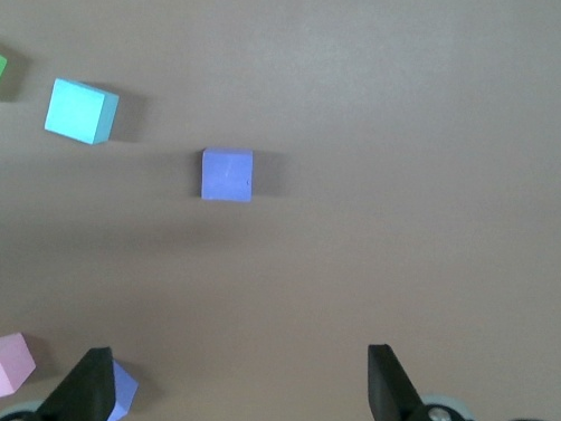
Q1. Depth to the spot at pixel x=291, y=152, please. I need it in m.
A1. Around 0.576 meters.

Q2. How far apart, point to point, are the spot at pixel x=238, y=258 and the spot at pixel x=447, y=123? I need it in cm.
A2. About 33.7 centimeters.

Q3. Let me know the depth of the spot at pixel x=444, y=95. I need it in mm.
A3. It's about 566 millimeters away.

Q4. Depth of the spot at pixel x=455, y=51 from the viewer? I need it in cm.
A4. I'd estimate 55.4 centimeters.

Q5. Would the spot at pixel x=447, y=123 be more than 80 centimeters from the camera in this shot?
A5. No.

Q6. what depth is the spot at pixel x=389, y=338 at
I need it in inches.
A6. Around 25.5 inches.

